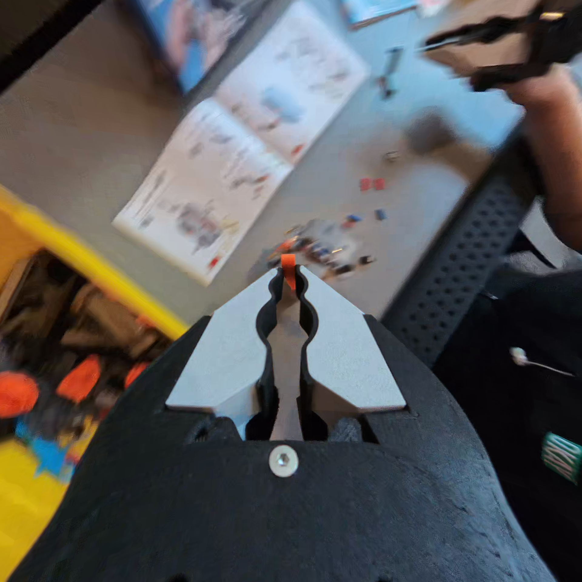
Can you estimate how far point <367, 398> is from the yellow bin at pixel <94, 264>?
[A] 21.6 cm
[B] 150.9 cm
[C] 79.0 cm
[D] 41.4 cm
Answer: A
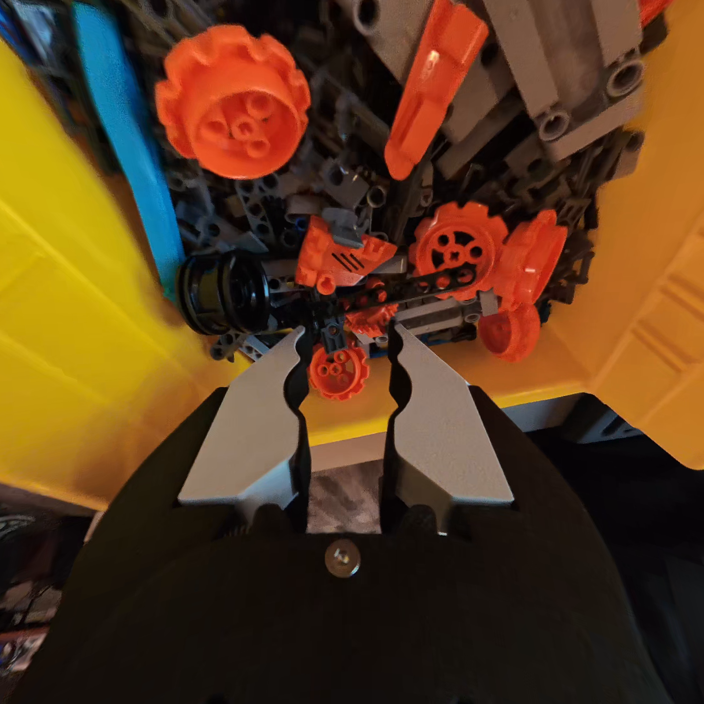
Can you estimate how far point <66, 577> is from the orange spoked gear wheel at pixel <457, 249>?
[A] 323.6 cm
[B] 557.1 cm
Answer: A
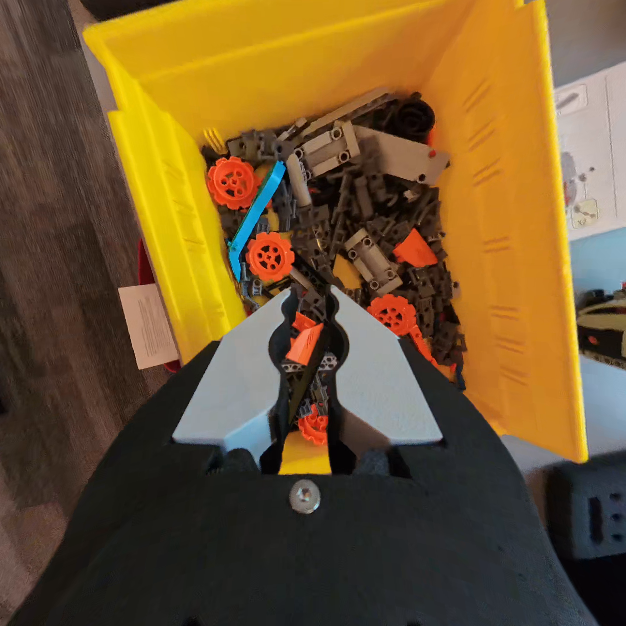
Can you estimate how far the orange panel at pixel <415, 250> is from point <497, 325>?
[A] 32.9 cm
[B] 16.6 cm
[C] 8.4 cm
Answer: C
